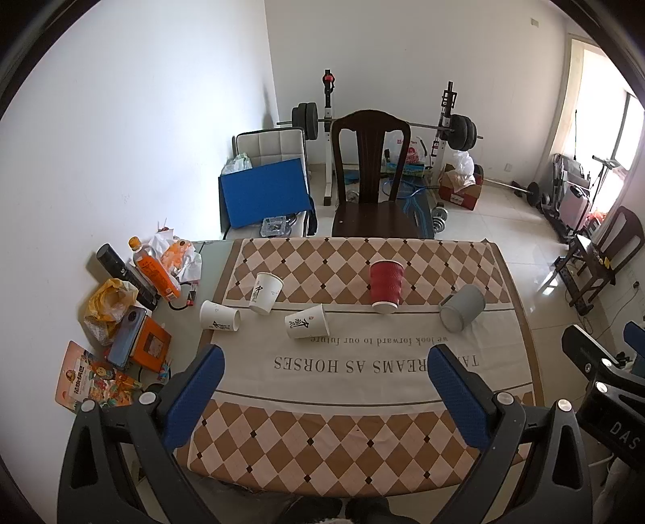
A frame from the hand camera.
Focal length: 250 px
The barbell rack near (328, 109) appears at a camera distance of 166.4 centimeters.
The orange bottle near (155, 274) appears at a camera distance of 55.0 centimeters.
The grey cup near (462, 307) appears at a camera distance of 50.4 centimeters.
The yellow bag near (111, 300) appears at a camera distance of 45.8 centimeters.
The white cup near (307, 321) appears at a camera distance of 52.7 centimeters.
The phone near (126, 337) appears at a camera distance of 42.8 centimeters.
